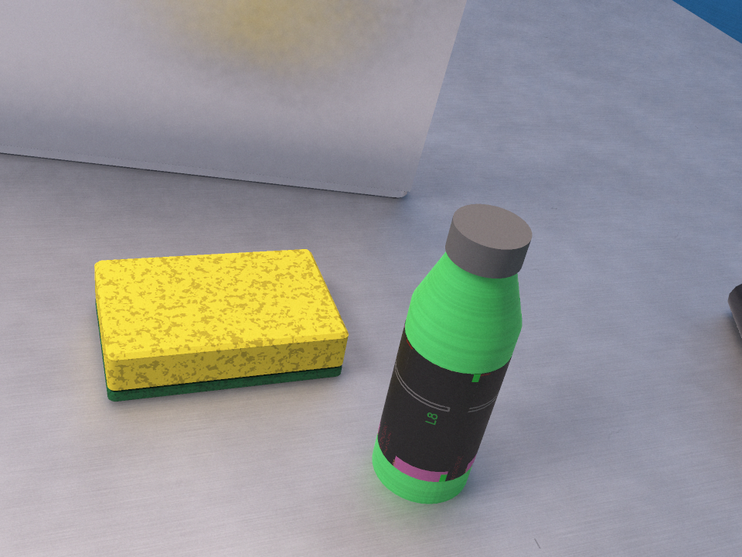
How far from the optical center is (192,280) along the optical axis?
16.62 inches

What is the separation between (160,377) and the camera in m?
0.386

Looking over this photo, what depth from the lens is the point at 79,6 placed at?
45.9 cm

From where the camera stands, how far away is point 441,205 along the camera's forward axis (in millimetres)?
580

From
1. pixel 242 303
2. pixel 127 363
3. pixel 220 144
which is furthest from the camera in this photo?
pixel 220 144

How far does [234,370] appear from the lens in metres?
0.399

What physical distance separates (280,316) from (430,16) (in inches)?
7.51

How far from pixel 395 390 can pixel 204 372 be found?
0.098 m

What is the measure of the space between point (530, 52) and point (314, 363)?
0.550 metres

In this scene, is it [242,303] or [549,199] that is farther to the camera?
[549,199]

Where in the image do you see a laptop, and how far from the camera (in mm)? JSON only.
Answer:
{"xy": [229, 87], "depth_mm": 502}

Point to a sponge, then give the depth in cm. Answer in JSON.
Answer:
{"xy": [215, 322], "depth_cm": 39.9}

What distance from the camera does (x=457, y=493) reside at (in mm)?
377

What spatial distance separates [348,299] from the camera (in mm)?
478

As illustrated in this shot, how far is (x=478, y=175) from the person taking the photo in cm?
62.5

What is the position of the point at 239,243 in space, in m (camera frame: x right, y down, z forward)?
(-0.079, -0.021, 0.504)

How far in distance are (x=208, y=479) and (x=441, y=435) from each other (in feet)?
0.337

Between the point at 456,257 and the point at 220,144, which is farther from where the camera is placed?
the point at 220,144

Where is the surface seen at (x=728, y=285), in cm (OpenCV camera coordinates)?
(23.8, 0.4, 56.0)
